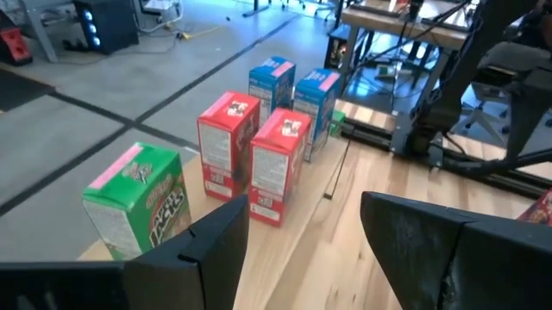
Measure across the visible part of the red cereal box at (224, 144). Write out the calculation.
True span ≈ 13.6 cm
Opposite edges: (215, 197), (233, 92)
Span in the image = √((233 − 215)² + (197 − 92)²) = 107 px
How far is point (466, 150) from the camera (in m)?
0.750
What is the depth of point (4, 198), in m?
1.469
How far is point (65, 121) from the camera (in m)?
2.009
